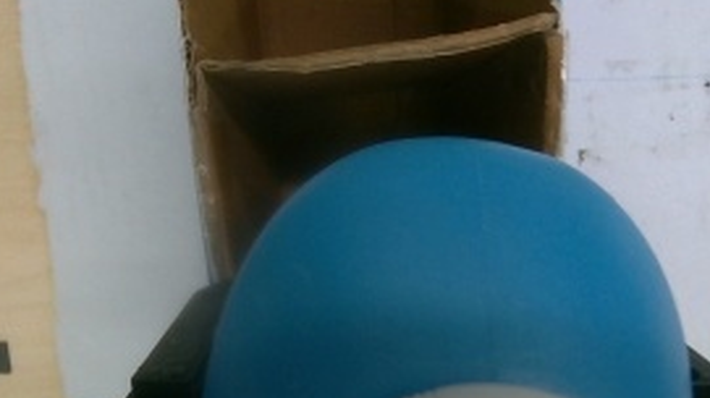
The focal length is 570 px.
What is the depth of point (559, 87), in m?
0.153
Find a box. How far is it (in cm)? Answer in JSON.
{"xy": [352, 56], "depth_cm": 15.1}
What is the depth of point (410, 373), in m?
0.067
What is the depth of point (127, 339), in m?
0.344
